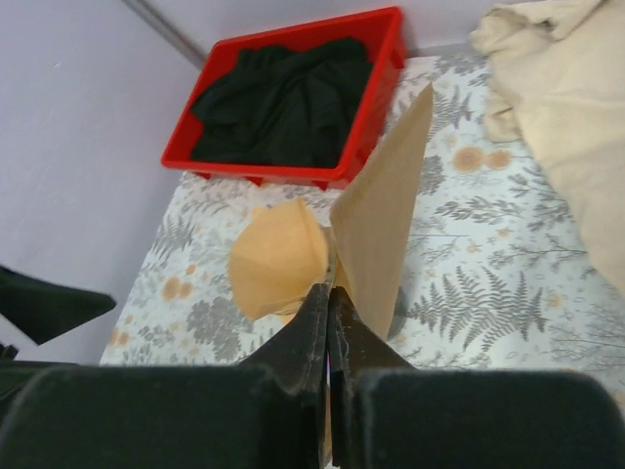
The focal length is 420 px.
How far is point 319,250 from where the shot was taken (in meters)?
0.353

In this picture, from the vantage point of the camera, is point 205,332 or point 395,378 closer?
point 395,378

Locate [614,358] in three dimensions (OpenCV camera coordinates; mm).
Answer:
(292, 120, 390)

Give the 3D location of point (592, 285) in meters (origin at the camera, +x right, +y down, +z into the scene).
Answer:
(0.292, 0.053, 0.423)

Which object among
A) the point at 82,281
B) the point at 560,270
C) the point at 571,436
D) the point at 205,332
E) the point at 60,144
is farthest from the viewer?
the point at 82,281

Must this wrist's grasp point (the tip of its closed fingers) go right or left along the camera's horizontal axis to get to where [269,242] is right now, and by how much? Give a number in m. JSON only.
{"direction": "left", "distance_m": 0.045}

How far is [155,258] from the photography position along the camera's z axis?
2.800 ft

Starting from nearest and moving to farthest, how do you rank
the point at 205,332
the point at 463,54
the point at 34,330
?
the point at 34,330, the point at 463,54, the point at 205,332

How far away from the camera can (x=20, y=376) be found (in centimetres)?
26.6

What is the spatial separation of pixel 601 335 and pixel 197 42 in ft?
2.951

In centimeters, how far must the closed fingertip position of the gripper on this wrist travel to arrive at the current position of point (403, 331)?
39.6

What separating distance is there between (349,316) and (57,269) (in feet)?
2.767

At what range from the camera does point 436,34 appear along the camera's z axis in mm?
654

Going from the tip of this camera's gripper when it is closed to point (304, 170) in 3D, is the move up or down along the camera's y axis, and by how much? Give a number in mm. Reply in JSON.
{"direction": "up", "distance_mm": 111}

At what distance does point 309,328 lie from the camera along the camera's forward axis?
9.8 cm

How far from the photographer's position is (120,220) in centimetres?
87.9

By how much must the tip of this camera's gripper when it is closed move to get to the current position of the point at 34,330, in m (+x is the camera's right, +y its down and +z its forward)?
(-0.231, 0.058, 0.200)

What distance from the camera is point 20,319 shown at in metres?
0.343

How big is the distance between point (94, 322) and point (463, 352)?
2.389 ft

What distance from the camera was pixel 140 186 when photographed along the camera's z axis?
0.900 m

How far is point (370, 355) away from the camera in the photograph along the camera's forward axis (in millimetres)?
83

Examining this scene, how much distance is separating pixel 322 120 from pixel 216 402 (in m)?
0.629

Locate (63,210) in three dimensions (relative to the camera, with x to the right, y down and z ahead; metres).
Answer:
(-0.455, -0.044, 0.792)

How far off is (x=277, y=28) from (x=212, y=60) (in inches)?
6.59

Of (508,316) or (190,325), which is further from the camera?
(190,325)

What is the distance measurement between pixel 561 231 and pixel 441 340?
0.599 feet

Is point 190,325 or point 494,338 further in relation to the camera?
point 190,325
